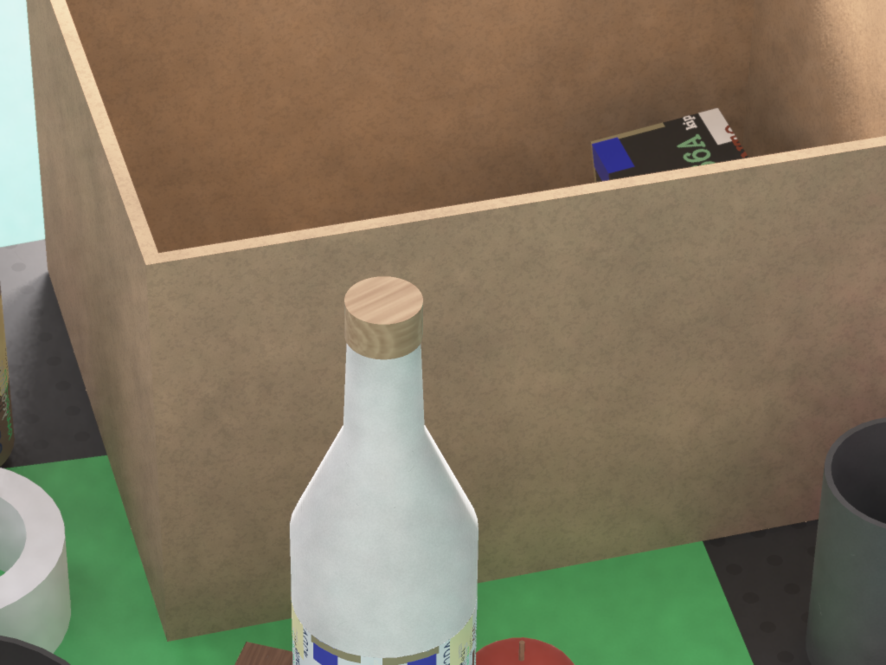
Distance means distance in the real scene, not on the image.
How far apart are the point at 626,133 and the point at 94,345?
309 millimetres

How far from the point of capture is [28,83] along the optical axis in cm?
290.4

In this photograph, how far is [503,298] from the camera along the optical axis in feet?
4.83

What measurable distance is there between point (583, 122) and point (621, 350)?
1.033ft

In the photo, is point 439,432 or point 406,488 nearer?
point 406,488

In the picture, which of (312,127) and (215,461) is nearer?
(215,461)

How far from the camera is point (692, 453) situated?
1563 mm

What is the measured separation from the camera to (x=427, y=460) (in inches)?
50.86

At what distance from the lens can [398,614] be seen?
1.30 m

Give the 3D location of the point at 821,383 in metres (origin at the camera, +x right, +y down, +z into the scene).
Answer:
(0.179, 0.024, 1.559)

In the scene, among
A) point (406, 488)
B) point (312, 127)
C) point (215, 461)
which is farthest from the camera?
point (312, 127)

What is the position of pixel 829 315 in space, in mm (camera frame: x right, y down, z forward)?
(180, -8, 1534)

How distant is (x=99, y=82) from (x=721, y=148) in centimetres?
32.4

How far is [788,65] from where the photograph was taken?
1.75 metres

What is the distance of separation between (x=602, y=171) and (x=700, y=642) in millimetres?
291

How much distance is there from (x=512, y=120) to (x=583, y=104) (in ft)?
0.13

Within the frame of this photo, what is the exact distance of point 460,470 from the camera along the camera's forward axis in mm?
1528

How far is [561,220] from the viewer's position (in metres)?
1.45

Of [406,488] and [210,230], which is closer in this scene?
[406,488]

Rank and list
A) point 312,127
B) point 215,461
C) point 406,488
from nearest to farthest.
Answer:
point 406,488
point 215,461
point 312,127

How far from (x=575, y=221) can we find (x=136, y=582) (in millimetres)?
289

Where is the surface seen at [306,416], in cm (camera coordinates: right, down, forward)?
(-6.1, 3.8, 148.1)

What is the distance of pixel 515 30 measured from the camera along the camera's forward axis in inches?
68.91
